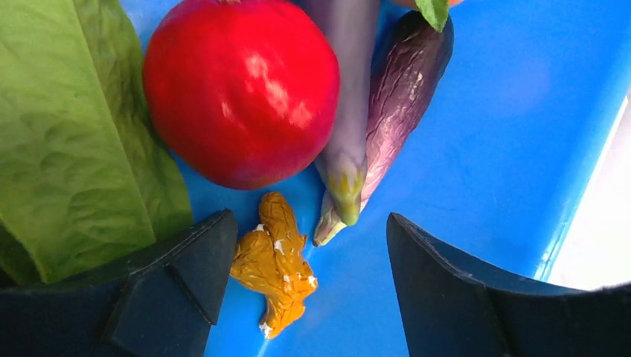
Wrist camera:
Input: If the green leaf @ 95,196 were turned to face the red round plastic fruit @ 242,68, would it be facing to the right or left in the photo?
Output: right
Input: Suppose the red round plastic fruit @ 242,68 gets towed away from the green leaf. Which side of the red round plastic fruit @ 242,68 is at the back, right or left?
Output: left
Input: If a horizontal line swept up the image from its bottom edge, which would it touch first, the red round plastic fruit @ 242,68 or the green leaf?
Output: the green leaf
